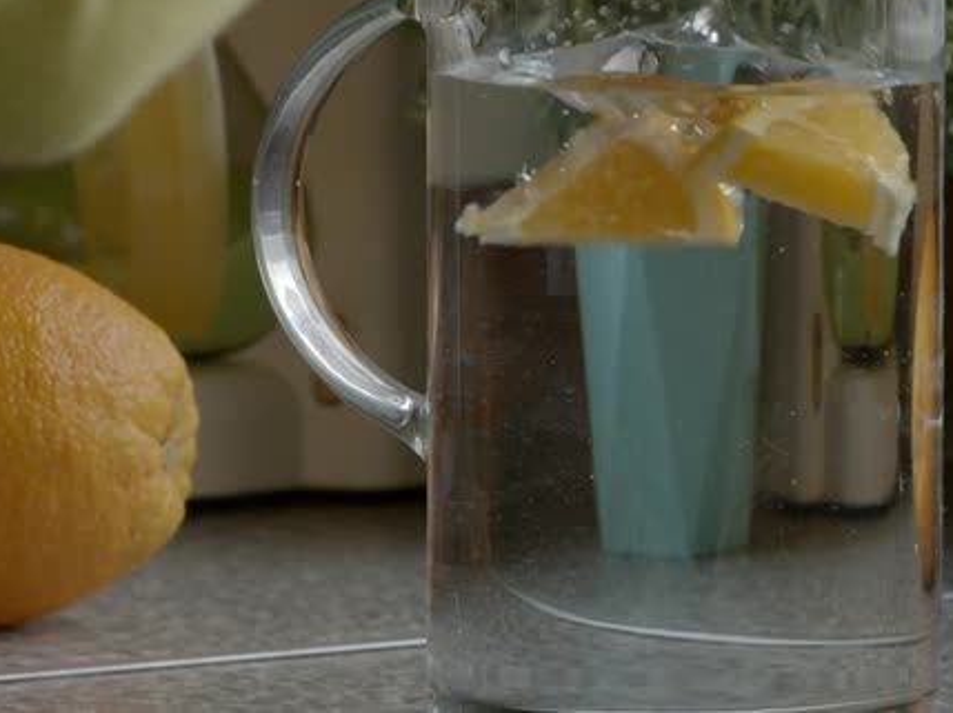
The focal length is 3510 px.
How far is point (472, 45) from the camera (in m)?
0.75
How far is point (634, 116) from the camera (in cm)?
71.9
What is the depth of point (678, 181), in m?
0.71
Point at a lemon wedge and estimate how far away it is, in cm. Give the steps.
Location: (614, 192)
Edges: (463, 214), (731, 192)
Size in pixels = √((731 − 463)² + (214 − 192)²) = 269 px
Actual size ≈ 5.5 cm
Distance = focal length × actual size ÷ size in pixels = 3510 × 5.5 ÷ 269 = 71.8 cm
